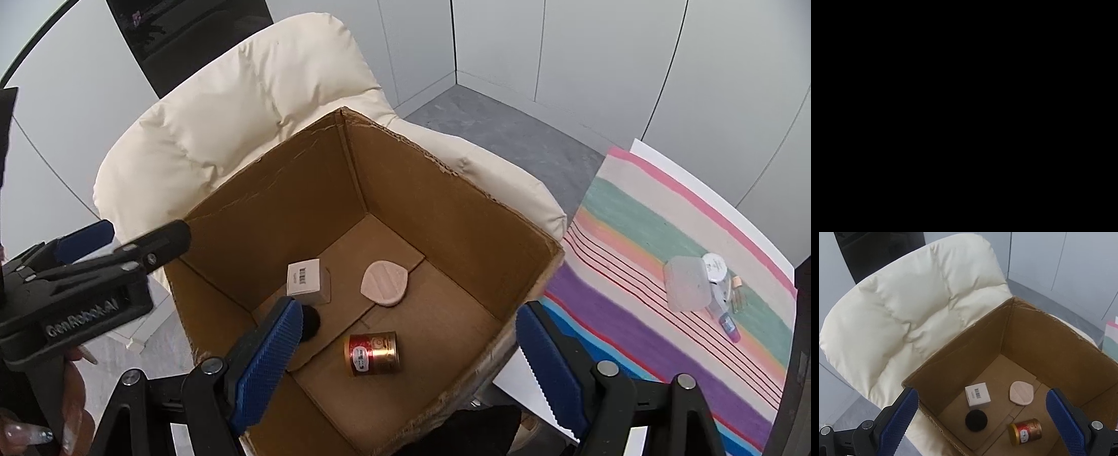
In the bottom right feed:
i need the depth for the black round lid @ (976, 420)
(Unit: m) 0.378 m
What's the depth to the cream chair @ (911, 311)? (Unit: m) 0.362 m
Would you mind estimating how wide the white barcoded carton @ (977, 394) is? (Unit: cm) 5.2 cm
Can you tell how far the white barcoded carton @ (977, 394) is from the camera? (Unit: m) 0.382 m
